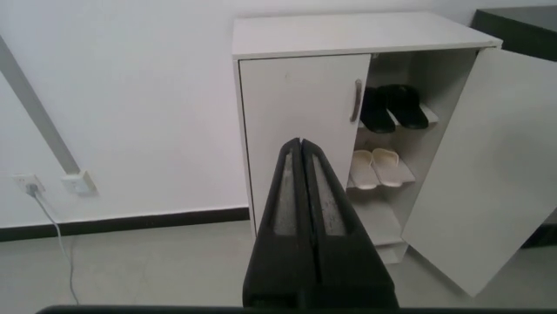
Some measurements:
- Is it more than 9 inches from the camera to the closed door seen at (x=296, y=131)? Yes or no?
- Yes
- closer to camera: the spot at pixel (x=399, y=208) or the spot at pixel (x=538, y=117)?
- The spot at pixel (x=538, y=117)
- what is distance between the spot at pixel (x=507, y=97) and the closed door seen at (x=296, y=131)
Measure in inches. Round it.
- 15 inches
- Which object lies further away from the lens, the spot at pixel (x=225, y=117) or the spot at pixel (x=539, y=62)?
- The spot at pixel (x=225, y=117)
- Say whether the spot at pixel (x=507, y=97) is located less than 36 inches from the camera that shot this. Yes or no?
- Yes
- How far do you reckon the spot at pixel (x=225, y=117) is from the spot at pixel (x=539, y=62), in inches? Round it.
- 26 inches
- Would the spot at pixel (x=117, y=112) be more than 50 inches from the camera in this shot? Yes or no?
- No
- The spot at pixel (x=521, y=290): less than 50 inches from camera? Yes or no?
- Yes
